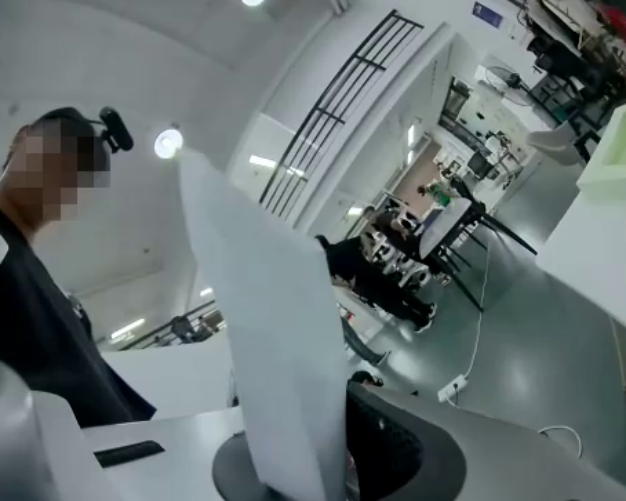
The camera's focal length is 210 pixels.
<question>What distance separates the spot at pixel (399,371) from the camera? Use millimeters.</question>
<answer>1878 millimeters.</answer>
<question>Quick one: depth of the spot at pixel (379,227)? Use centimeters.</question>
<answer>260.4 centimeters.</answer>
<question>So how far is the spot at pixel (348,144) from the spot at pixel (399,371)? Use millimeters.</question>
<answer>3447 millimeters.</answer>
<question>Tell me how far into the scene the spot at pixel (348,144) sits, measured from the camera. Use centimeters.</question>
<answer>337.2 centimeters.</answer>
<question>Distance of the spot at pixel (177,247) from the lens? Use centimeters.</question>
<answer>524.8 centimeters.</answer>
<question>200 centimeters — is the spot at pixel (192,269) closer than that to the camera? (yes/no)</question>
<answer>No.</answer>
